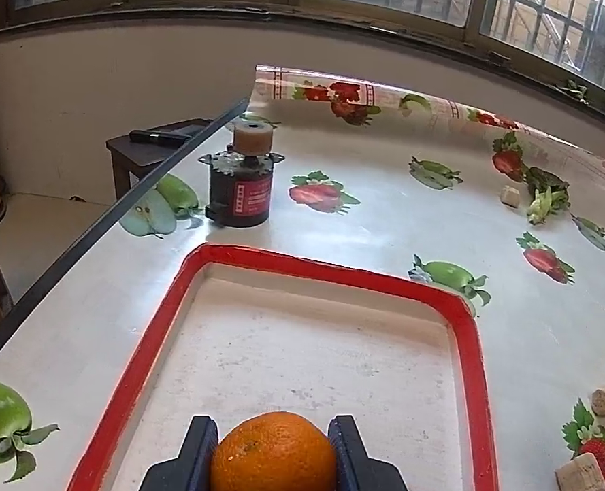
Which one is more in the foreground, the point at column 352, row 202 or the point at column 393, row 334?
point at column 393, row 334
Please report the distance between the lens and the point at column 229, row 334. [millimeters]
270
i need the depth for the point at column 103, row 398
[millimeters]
215
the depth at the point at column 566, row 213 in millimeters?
558
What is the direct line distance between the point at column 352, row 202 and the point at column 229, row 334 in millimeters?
229
